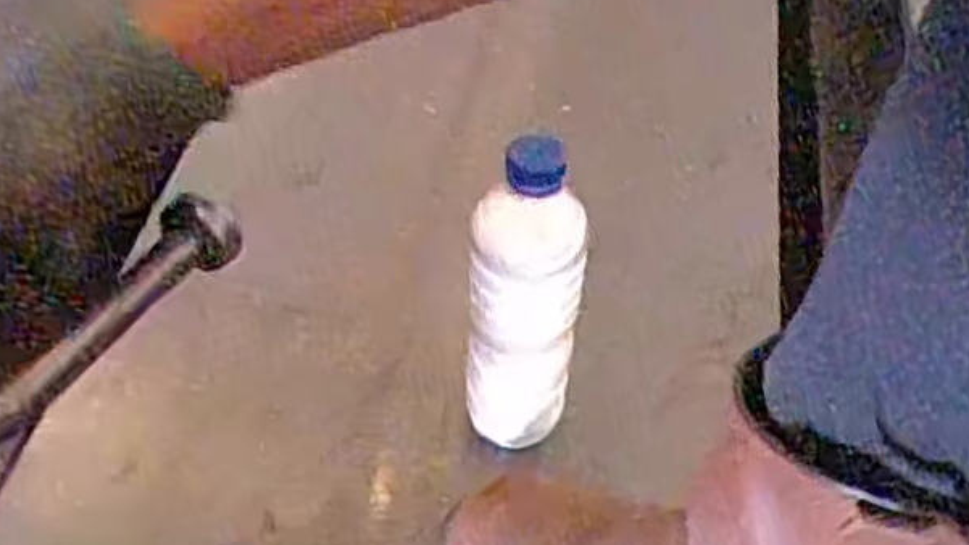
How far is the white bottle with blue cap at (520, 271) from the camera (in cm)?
66.4
